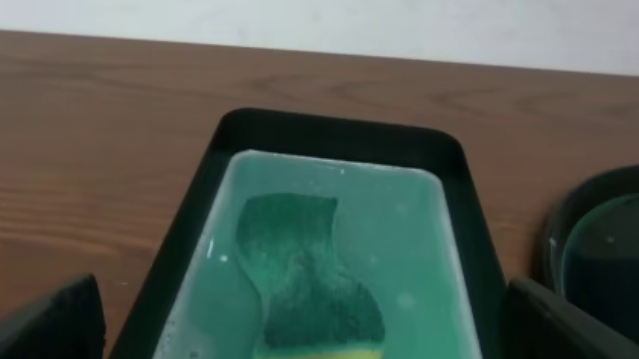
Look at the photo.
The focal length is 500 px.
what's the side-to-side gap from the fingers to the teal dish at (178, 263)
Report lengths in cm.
7.4 centimeters to the left
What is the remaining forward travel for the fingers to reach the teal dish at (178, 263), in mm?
161 millimeters
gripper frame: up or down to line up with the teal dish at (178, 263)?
down
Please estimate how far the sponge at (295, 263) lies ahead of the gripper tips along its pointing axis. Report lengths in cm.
14.2 centimeters
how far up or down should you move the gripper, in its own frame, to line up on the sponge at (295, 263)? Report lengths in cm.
11.6 centimeters down
